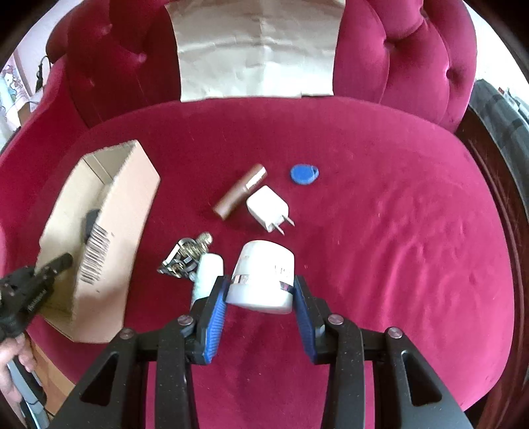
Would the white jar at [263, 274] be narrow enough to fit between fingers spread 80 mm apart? yep
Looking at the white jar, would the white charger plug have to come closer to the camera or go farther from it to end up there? closer
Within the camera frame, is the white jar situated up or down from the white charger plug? down
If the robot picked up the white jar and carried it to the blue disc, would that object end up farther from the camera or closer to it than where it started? farther
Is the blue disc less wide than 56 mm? yep
